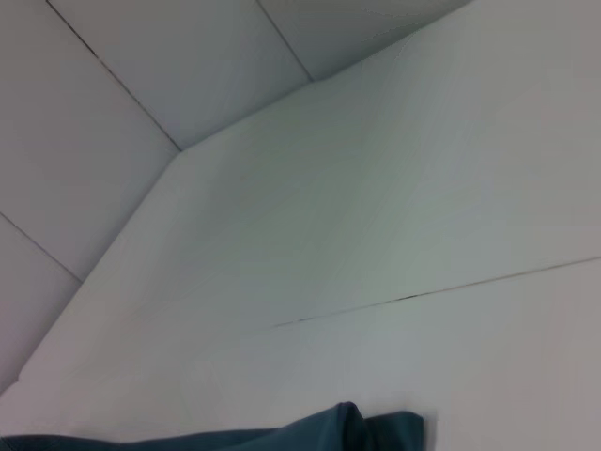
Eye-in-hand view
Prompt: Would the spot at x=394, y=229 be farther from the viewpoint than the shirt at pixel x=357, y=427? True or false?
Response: True

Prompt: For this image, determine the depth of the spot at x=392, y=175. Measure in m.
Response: Roughly 0.626 m.

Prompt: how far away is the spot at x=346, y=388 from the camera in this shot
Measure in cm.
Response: 43.3 cm from the camera.

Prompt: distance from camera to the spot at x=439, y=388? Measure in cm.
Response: The depth is 38.0 cm.

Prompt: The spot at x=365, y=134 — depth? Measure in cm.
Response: The depth is 74.5 cm.

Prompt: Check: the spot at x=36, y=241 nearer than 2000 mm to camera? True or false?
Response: True

